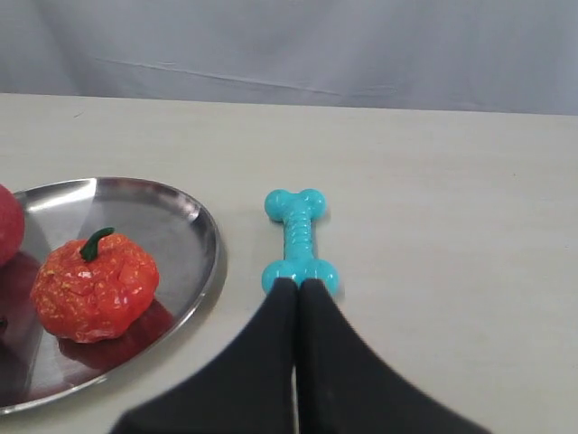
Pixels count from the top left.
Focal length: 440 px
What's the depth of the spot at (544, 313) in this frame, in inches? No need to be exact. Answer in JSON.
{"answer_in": 13}
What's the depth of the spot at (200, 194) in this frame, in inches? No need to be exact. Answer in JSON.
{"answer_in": 19}
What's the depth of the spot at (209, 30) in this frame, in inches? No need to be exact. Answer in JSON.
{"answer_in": 37}
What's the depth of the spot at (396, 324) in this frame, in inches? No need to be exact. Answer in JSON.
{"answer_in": 13}
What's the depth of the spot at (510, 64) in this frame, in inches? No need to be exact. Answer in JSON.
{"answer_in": 35}
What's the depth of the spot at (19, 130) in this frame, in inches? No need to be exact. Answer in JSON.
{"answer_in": 24}
